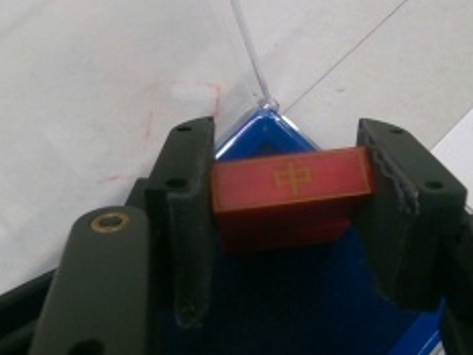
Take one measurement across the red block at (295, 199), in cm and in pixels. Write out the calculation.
Real span ≈ 3.5 cm
Endpoints: (215, 210), (371, 189)
Span in pixels = √((371 - 215)² + (210 - 189)²) = 157 px
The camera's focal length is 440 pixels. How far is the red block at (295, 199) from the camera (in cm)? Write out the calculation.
Distance from the camera = focal length × real span / span in pixels = 440 × 3.5 / 157 = 9.8 cm
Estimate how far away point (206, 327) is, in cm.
12.1
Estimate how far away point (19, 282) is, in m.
0.14
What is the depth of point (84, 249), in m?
0.07
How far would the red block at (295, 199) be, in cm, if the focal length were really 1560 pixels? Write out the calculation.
Distance from the camera = focal length × real span / span in pixels = 1560 × 3.5 / 157 = 34.8 cm
